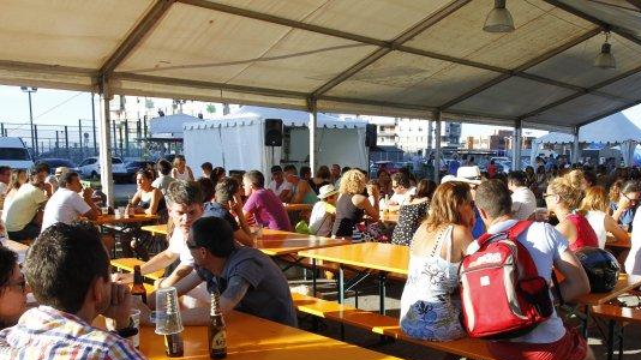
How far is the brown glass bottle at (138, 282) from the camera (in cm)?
290.8
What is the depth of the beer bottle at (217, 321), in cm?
222.7
